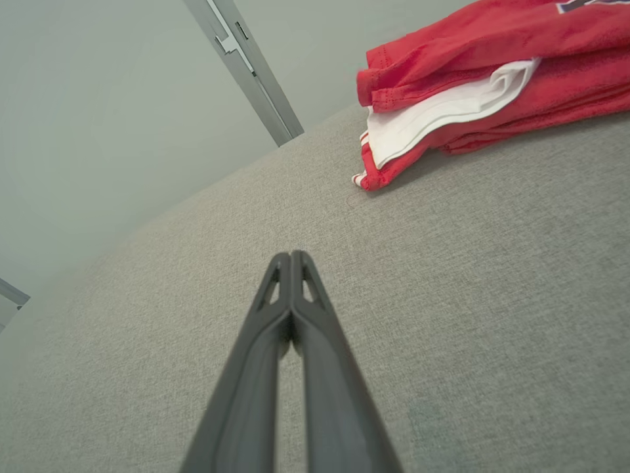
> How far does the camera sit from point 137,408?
About 218 mm from the camera.
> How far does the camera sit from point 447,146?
About 242 mm from the camera.
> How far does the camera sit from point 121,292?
About 332 mm from the camera.
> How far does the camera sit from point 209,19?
About 475 mm from the camera.
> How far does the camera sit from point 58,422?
About 243 mm from the camera.
